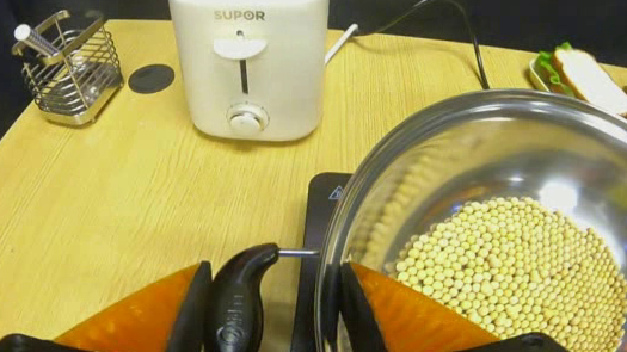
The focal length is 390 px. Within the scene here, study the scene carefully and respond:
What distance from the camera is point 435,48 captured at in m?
0.46

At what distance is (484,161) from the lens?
0.745 ft

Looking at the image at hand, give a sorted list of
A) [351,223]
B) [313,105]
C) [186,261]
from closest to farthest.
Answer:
[351,223] < [186,261] < [313,105]

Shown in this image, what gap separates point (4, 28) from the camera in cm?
41.6

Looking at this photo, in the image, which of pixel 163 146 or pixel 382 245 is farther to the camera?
pixel 163 146

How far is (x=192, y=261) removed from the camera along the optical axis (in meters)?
0.25

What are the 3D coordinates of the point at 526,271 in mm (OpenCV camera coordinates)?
(130, 73, 205)

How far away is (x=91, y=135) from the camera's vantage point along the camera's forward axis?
0.31m

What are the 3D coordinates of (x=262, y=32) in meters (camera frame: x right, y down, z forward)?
(-0.033, -0.105, 0.230)

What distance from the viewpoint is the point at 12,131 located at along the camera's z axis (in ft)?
1.00

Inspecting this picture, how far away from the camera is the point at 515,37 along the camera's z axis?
52.8 cm

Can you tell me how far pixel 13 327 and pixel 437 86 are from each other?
481 mm

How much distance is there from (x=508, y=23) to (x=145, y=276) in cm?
61.3

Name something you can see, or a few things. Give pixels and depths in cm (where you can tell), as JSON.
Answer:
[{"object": "counter", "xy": [63, 233], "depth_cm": 25.0}, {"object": "induction cooktop", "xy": [320, 214]}]

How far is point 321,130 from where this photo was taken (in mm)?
348

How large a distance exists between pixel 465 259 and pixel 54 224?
295 mm

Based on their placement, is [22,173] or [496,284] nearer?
[496,284]

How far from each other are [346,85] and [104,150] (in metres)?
0.26
